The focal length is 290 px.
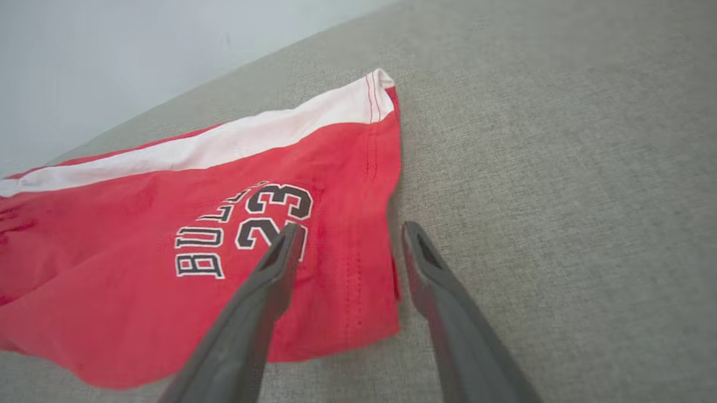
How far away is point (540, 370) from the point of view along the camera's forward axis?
0.09m

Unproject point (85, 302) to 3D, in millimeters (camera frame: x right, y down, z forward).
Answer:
(-148, 55, 145)

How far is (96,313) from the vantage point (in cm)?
14.1

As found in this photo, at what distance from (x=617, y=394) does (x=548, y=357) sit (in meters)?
0.02

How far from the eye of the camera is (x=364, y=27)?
0.29 metres

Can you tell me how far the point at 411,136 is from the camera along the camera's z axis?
0.553 feet

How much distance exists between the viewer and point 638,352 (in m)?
0.08

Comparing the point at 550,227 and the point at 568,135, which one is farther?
the point at 568,135

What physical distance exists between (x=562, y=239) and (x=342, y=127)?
128mm

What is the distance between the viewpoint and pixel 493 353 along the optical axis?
0.06 metres

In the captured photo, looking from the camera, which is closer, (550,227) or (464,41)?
(550,227)

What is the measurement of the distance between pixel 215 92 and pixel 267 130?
0.17 metres

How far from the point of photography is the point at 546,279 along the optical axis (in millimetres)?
104

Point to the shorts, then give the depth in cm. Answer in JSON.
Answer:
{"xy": [164, 272], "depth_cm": 13.8}

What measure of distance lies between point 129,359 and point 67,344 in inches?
1.67

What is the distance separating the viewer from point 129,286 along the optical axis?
0.466 feet

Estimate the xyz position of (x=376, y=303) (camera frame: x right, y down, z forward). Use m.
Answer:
(0.008, 0.044, 0.120)

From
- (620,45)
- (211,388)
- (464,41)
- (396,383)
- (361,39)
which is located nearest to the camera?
(211,388)
